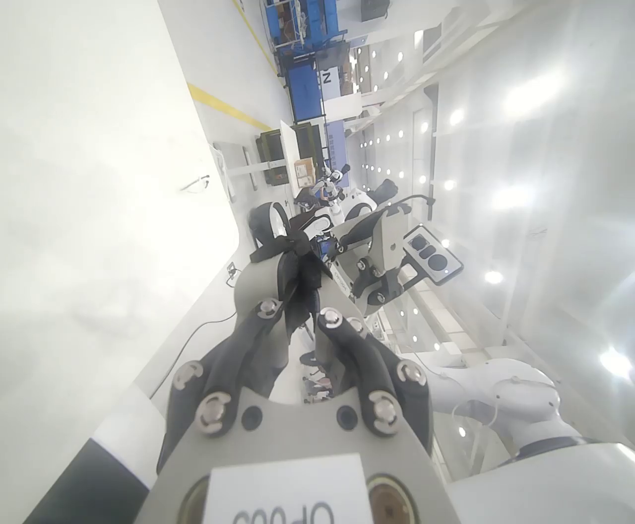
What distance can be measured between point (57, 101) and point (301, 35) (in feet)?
18.194

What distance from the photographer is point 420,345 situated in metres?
5.602

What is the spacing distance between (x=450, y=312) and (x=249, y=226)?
18.618 feet

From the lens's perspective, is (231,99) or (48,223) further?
(231,99)

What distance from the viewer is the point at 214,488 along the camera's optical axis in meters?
0.048

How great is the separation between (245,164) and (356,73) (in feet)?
18.168

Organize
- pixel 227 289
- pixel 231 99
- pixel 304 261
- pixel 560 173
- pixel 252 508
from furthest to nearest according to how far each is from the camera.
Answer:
pixel 560 173 > pixel 231 99 > pixel 227 289 > pixel 304 261 > pixel 252 508

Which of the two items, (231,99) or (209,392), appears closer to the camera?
(209,392)

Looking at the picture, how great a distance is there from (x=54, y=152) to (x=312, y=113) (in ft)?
19.026

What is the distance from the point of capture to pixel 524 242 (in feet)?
12.581

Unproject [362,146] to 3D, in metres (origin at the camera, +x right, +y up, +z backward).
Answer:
(1.671, 3.330, -6.478)

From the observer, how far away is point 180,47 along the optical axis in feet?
5.096

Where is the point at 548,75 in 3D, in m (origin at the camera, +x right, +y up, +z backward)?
(3.521, 2.675, -3.193)

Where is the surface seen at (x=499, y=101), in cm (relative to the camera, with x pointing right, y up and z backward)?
(336.7, 275.6, -383.9)

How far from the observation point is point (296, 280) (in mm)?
133

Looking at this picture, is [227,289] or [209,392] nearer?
[209,392]

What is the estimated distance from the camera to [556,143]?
3.241m

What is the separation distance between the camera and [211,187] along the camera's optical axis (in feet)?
1.481

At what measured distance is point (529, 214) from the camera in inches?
145.25

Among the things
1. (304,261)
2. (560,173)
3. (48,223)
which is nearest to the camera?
(304,261)

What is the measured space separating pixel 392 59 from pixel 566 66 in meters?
3.727

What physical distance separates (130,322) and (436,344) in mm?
6317

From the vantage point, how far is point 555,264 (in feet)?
11.338
